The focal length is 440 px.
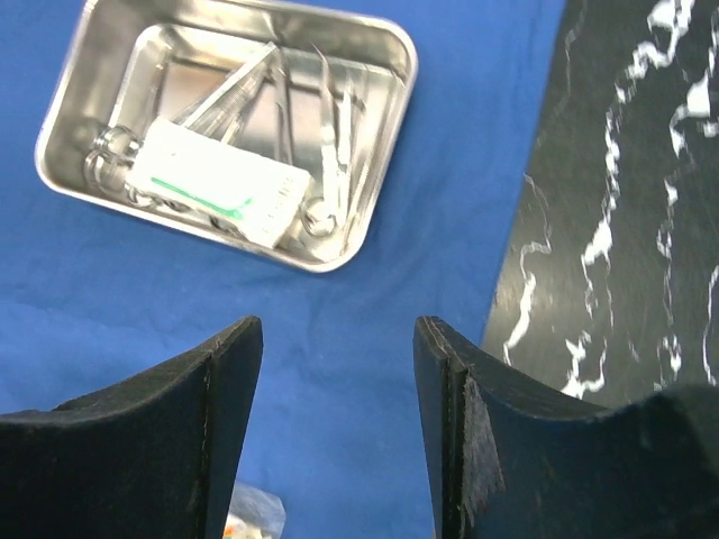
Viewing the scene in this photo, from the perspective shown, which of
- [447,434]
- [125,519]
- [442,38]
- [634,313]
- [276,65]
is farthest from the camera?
[276,65]

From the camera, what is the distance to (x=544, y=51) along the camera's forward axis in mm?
280

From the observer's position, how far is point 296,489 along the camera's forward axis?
288 millimetres

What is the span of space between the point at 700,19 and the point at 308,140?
0.872ft

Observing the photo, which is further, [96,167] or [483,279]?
[96,167]

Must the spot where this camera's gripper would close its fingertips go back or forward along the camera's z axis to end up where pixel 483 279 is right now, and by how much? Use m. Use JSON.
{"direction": "forward", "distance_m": 0.132}

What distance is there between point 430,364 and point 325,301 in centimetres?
18.7

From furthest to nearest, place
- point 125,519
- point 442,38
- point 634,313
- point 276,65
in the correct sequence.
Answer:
point 276,65 > point 442,38 > point 634,313 > point 125,519

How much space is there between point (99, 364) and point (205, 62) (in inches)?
9.45

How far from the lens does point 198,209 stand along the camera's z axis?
1.020 ft

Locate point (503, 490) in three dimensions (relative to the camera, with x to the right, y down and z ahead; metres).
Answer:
(0.021, 0.032, 0.064)

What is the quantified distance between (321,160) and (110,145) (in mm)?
169

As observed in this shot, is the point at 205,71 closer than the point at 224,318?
No

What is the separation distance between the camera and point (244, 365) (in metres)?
0.123

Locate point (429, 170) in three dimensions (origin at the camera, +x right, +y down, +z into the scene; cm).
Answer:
(4.6, -6.9, 29.4)

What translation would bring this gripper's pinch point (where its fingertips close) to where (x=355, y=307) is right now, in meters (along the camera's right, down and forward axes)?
(0.005, 0.005, 0.145)

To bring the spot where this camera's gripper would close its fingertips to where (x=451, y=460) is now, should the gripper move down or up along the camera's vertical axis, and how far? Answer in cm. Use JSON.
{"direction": "down", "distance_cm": 2.4}

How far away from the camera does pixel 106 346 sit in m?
0.323

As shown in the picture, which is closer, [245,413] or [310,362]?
[245,413]

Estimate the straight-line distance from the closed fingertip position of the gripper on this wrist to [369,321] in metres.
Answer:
0.144

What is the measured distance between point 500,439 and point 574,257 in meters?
0.248

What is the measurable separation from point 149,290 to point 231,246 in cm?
7.0

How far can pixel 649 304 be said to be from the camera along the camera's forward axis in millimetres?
271

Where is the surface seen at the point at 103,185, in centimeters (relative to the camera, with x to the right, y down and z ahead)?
(-19.6, -6.7, 33.5)

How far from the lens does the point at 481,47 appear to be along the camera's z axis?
0.970 ft

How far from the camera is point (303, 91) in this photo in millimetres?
318

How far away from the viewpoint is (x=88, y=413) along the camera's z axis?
0.064 metres
